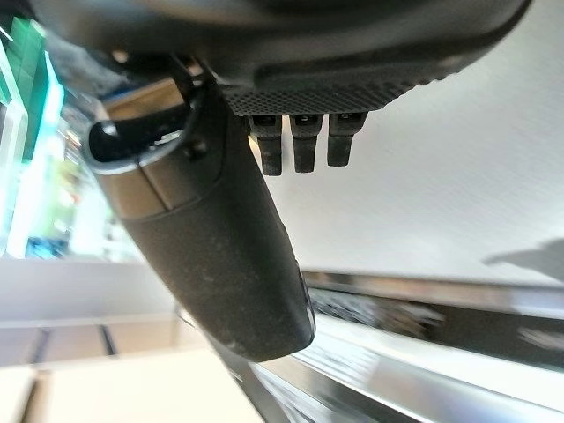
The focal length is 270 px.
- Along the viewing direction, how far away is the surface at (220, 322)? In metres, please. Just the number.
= 0.075
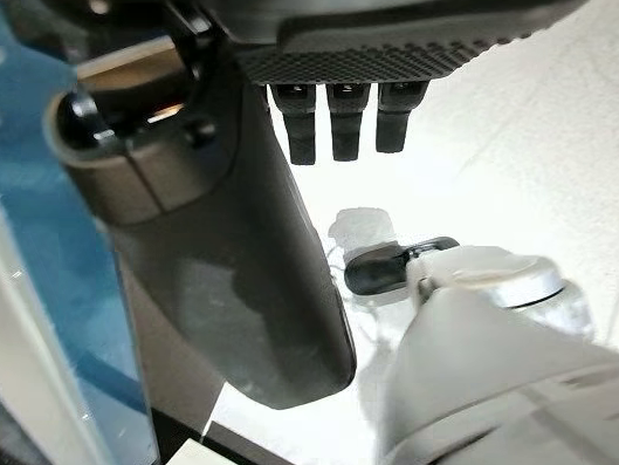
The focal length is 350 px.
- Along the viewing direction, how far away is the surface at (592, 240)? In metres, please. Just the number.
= 0.568
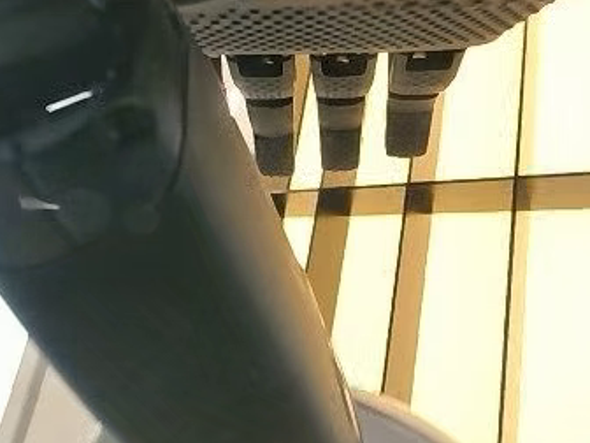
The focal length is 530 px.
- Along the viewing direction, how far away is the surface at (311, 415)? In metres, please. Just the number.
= 0.083
